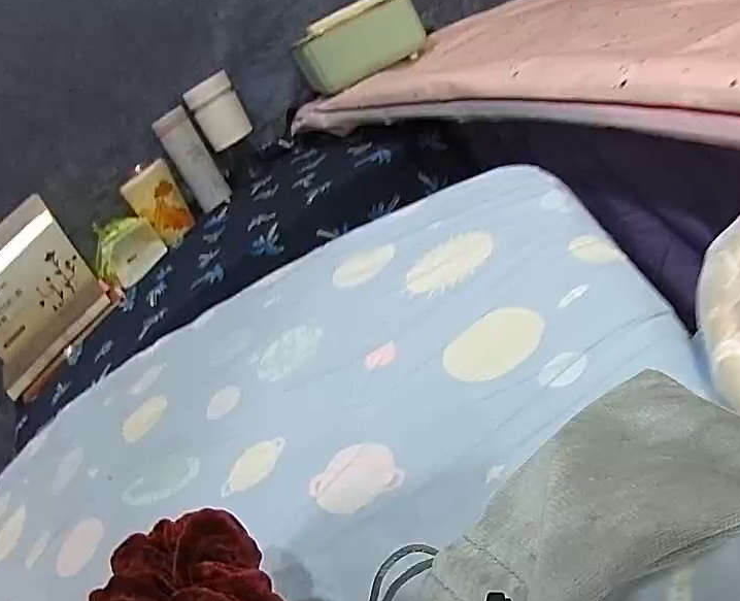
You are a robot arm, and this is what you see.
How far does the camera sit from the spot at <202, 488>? 14.0 in from the camera.
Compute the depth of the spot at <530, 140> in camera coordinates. Its depth is about 31.7 in.
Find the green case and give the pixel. <359, 37>
